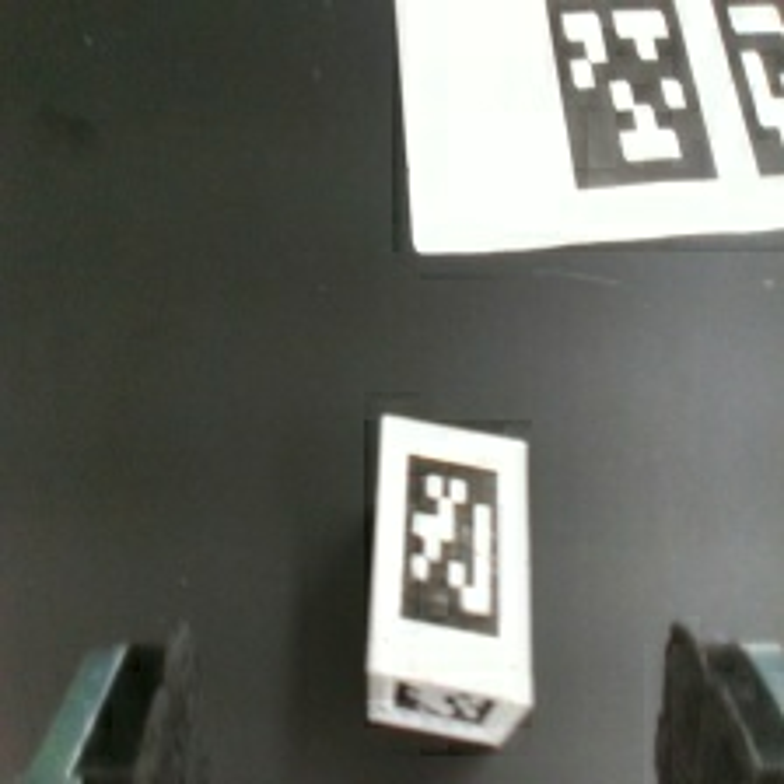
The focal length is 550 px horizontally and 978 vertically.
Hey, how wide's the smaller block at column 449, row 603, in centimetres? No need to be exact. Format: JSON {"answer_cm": 3}
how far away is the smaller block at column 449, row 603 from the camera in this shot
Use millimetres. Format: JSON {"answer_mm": 106}
